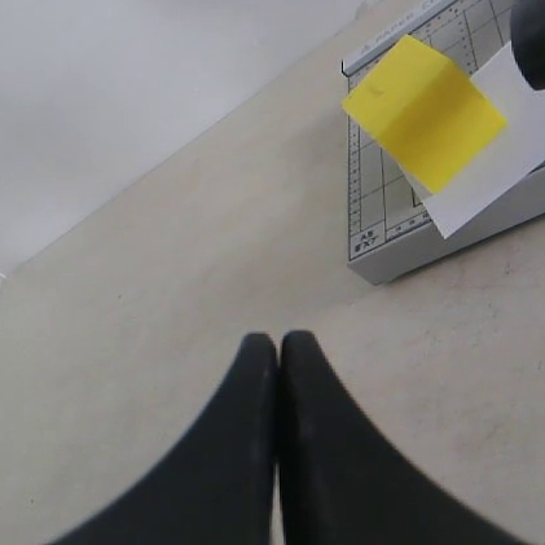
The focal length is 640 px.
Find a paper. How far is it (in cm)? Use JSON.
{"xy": [417, 104], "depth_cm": 36.0}
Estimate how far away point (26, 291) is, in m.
1.033
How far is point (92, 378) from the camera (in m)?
0.691
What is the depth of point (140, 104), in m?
0.807
